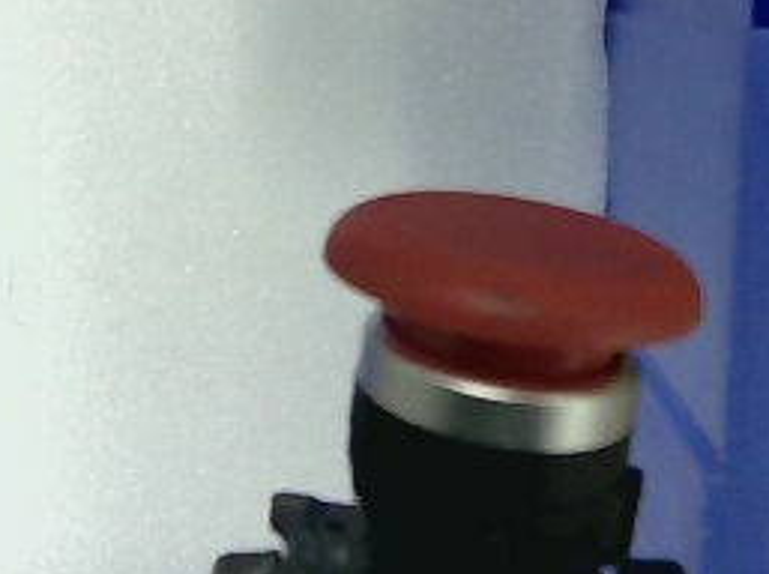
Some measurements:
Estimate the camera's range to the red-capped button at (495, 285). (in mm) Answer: about 131 mm
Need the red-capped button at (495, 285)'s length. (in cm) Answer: about 3.7 cm
